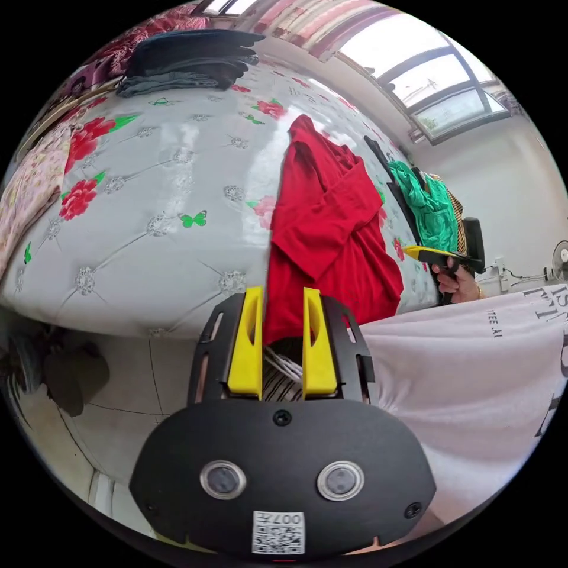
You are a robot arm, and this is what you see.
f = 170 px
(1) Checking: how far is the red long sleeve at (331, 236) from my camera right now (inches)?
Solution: 9.2 in
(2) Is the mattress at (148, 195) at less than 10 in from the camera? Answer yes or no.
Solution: Yes
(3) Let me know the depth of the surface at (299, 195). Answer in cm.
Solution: 23.8 cm
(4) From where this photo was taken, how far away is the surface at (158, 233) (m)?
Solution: 0.139 m
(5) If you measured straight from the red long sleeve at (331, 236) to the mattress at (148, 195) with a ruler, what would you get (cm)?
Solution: 25.1 cm
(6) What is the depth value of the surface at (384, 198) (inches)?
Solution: 17.0 in
